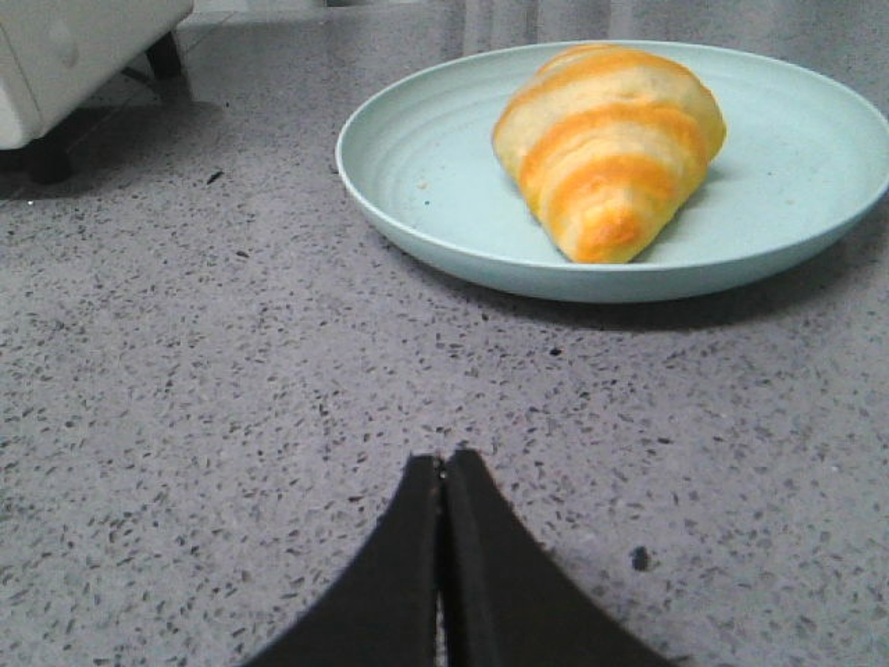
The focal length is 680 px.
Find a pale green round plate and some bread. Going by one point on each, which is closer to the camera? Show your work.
Pale green round plate: pixel (800, 167), depth ≈ 26.8 cm
Bread: pixel (613, 132), depth ≈ 22.7 cm
Comparison: 22.7 < 26.8
Closer to the camera: bread
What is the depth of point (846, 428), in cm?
17.1
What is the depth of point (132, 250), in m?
0.268
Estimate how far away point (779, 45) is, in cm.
39.8
